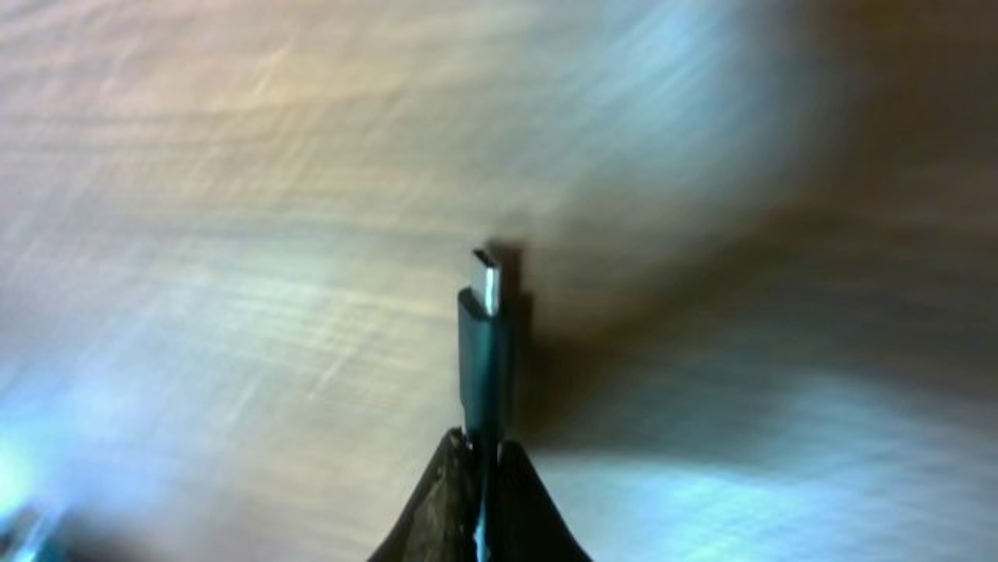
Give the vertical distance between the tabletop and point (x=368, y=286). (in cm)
around 0.0 centimeters

